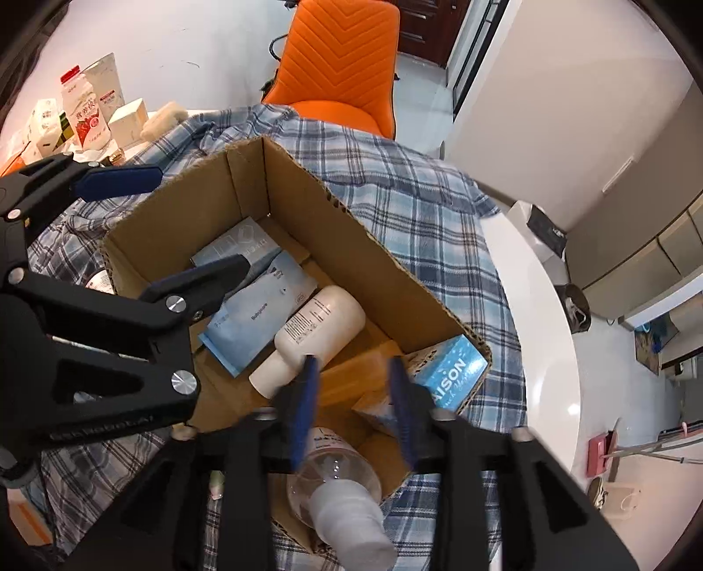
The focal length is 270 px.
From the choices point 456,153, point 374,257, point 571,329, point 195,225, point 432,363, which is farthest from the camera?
point 456,153

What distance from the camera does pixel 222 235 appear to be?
0.203m

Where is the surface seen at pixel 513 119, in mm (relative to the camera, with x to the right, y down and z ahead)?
(799, -856, 940)

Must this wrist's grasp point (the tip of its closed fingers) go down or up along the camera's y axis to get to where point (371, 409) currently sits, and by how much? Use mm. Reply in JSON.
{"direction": "down", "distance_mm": 30}

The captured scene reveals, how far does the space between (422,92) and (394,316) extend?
2.782 metres

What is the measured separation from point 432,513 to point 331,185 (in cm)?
32.6

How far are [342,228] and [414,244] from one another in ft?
0.399

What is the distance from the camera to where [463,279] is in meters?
0.250

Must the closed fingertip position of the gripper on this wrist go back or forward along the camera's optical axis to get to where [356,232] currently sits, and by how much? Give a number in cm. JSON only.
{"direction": "forward", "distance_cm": 2.3}

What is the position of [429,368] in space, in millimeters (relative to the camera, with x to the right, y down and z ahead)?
(38, 36, 123)

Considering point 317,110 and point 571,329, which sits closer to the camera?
point 317,110

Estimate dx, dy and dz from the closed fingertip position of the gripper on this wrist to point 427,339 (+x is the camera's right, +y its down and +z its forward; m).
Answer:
(0.047, -0.008, 0.033)

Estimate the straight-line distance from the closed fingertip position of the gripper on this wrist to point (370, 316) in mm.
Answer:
81

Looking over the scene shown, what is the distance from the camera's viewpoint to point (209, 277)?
0.093 meters

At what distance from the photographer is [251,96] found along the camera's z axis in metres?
1.249

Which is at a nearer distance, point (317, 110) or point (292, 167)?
point (292, 167)

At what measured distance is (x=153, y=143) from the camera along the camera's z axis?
23.6cm

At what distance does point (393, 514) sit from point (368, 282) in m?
0.184

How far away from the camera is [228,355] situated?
0.171 meters

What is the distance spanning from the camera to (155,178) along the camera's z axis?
0.395 ft

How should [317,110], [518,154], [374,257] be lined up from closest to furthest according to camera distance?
[374,257], [317,110], [518,154]

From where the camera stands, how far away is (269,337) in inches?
7.07

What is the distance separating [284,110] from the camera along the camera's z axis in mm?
315

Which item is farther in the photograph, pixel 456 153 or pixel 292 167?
pixel 456 153

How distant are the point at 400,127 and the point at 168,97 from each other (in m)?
1.501

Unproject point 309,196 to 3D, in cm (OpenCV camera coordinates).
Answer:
(-2.6, -6.3, 16.7)

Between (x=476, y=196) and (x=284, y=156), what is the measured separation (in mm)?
252
